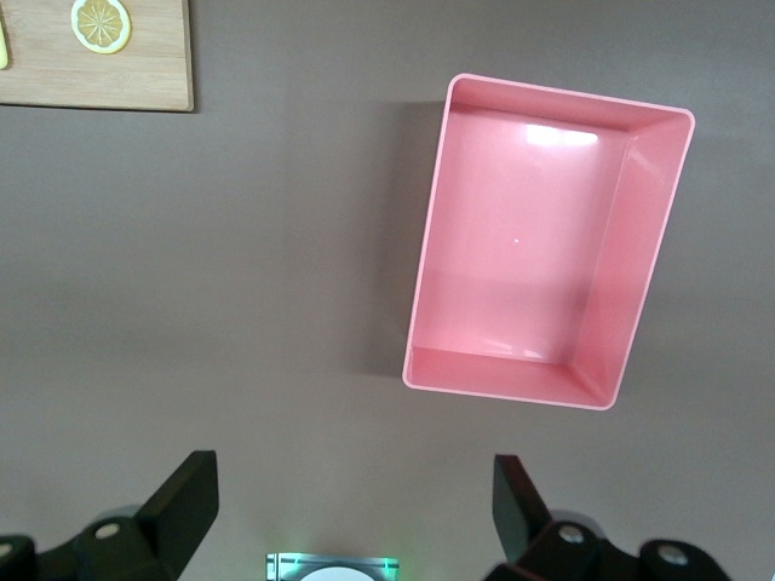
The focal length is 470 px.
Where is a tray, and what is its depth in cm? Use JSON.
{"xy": [555, 180], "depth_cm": 55.4}
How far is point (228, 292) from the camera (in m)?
0.583
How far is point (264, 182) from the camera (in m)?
0.550
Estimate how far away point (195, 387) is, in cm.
61.6
